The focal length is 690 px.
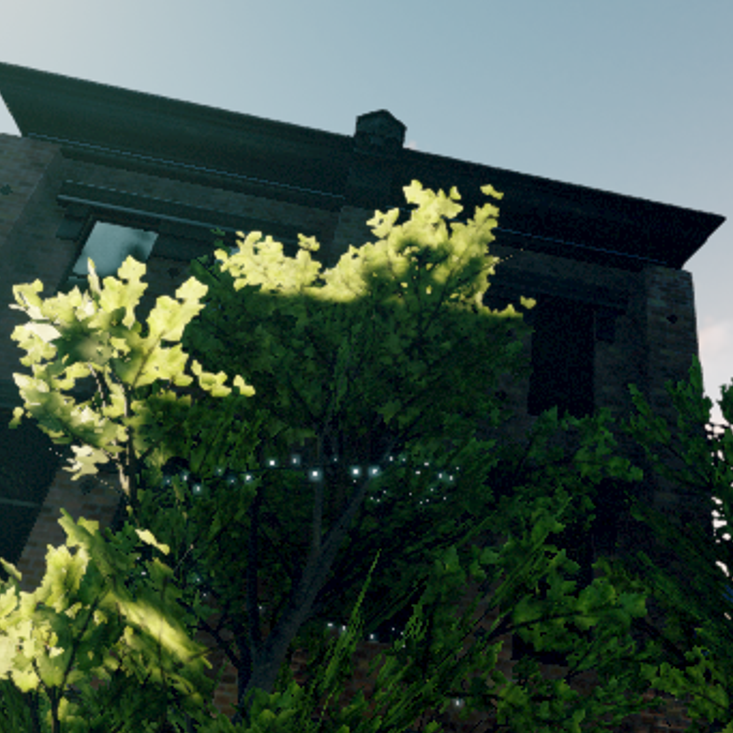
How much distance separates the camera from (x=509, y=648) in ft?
28.9

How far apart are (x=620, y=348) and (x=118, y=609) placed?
8.21 meters

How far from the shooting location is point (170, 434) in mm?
4569

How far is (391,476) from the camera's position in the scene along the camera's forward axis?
749cm

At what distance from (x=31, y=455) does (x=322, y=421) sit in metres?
5.39

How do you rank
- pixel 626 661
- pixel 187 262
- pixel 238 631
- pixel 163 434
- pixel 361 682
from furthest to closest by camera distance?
pixel 187 262
pixel 361 682
pixel 238 631
pixel 626 661
pixel 163 434

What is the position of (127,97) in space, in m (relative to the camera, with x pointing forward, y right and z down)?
(10.70, -3.64, -4.20)

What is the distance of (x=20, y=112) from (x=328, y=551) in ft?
28.9

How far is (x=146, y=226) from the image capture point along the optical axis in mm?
10669

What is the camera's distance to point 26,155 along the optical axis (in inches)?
418

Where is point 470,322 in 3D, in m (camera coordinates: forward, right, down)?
(6.01, 0.93, -0.41)

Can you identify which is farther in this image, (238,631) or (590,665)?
(238,631)

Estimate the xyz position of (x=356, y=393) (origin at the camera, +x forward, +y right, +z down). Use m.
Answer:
(5.94, -0.05, 0.18)

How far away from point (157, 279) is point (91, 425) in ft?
20.3

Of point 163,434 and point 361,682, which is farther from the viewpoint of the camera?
point 361,682

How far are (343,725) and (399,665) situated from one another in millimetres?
422

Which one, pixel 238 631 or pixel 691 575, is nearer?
pixel 238 631

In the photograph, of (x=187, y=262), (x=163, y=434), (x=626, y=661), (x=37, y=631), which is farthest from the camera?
(x=187, y=262)

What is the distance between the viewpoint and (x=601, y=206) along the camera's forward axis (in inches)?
420

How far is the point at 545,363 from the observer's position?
1027cm

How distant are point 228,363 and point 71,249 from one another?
5.55m

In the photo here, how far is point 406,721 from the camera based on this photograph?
12.6 ft

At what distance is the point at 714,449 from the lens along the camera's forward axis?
23.3 feet
